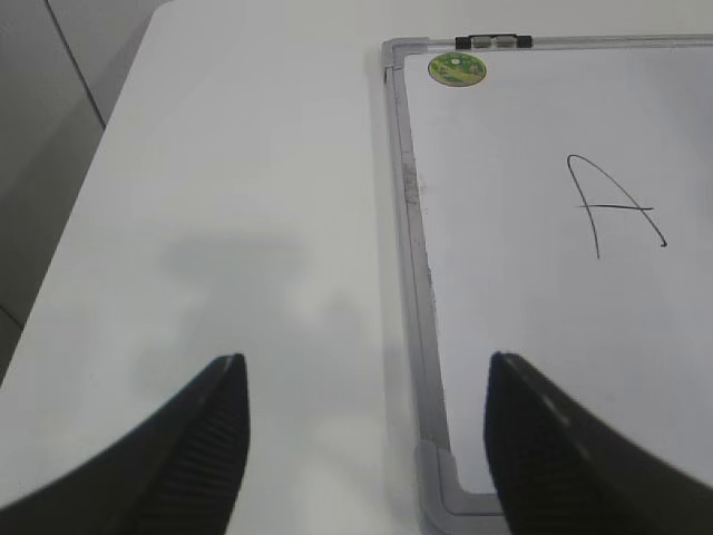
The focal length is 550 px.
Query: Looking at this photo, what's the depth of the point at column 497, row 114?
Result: roughly 0.523 m
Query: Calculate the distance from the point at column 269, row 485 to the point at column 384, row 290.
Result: roughly 0.152 m
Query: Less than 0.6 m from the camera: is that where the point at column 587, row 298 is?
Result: yes
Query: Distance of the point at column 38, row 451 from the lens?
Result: roughly 0.327 m
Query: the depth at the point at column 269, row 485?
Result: roughly 0.316 m
